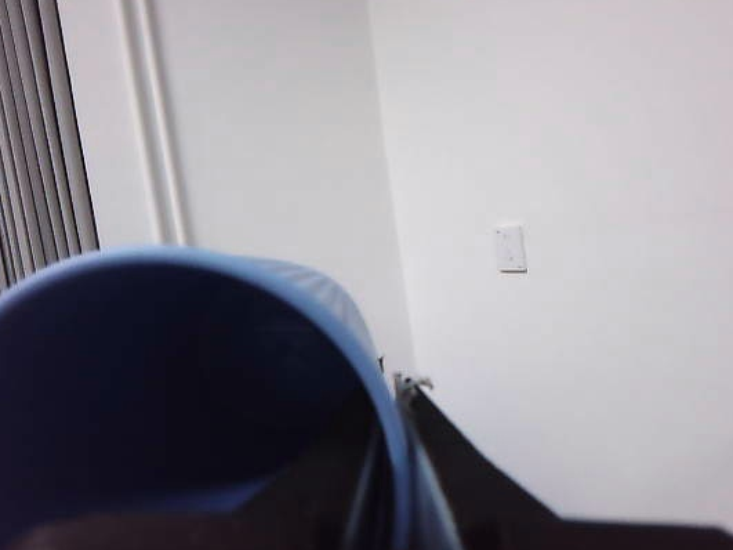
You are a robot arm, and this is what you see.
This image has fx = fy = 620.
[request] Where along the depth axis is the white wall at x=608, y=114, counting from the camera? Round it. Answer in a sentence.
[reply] I'd estimate 91 centimeters.
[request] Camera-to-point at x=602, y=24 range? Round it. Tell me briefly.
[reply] Around 90 centimeters.
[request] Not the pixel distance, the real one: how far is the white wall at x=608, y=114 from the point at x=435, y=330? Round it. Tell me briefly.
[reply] ~63 centimeters
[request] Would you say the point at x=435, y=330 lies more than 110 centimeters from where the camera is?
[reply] Yes
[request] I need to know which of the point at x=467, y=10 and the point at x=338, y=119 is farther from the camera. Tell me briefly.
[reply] The point at x=338, y=119.
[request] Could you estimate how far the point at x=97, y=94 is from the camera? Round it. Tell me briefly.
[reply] Somewhere near 119 centimeters.
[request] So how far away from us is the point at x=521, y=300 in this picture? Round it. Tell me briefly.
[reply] Approximately 114 centimeters.
